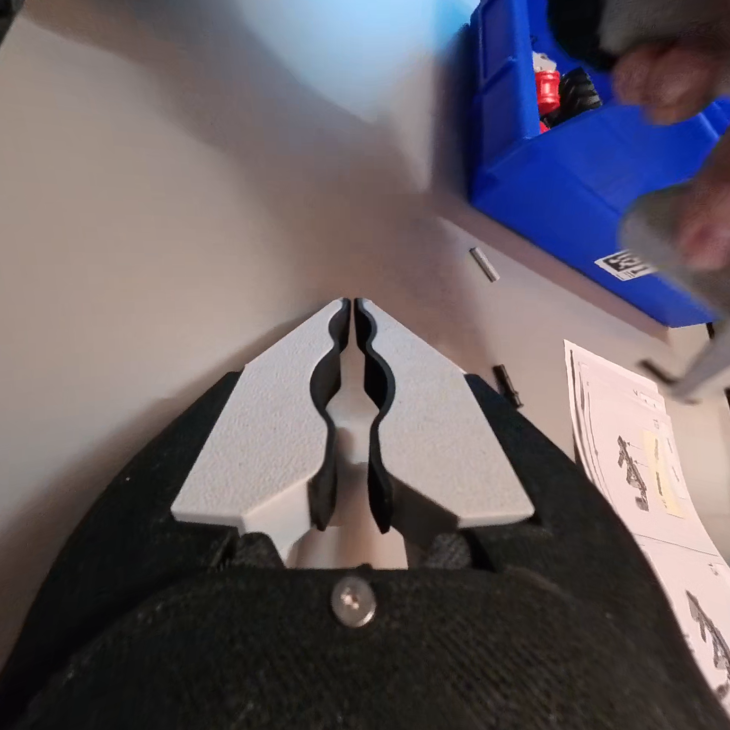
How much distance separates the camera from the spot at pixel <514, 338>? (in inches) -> Roughly 8.9 inches.
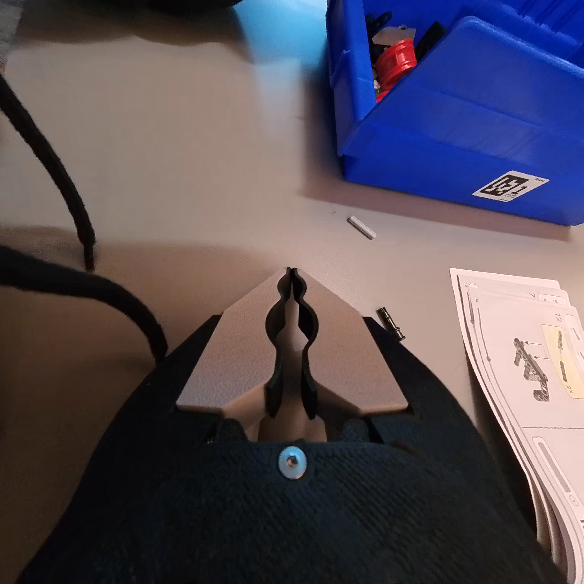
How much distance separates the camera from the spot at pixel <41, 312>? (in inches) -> Roughly 4.6 inches.
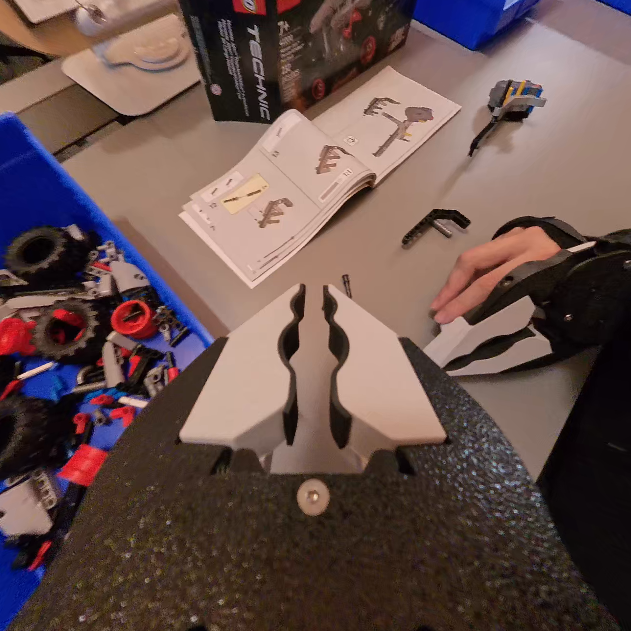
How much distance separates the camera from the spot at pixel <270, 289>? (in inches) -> Roughly 10.6 inches.
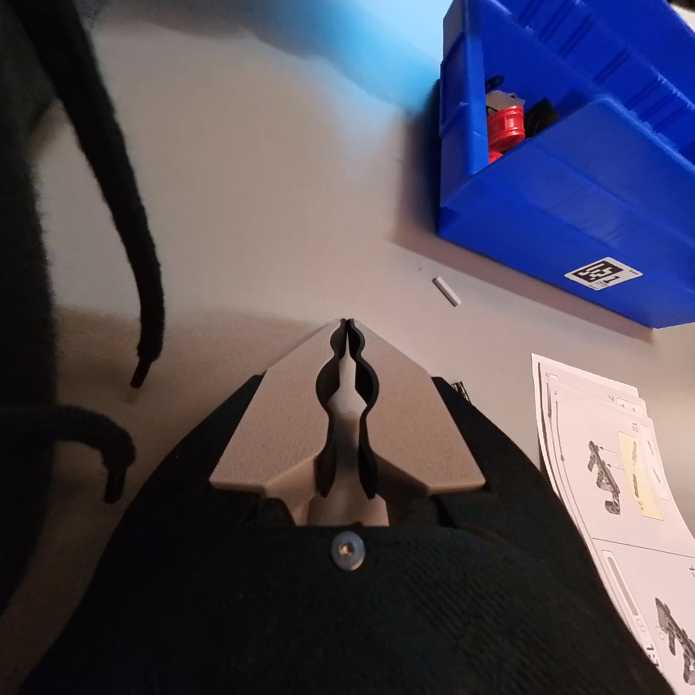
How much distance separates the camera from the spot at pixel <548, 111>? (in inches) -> Roughly 9.3 inches.
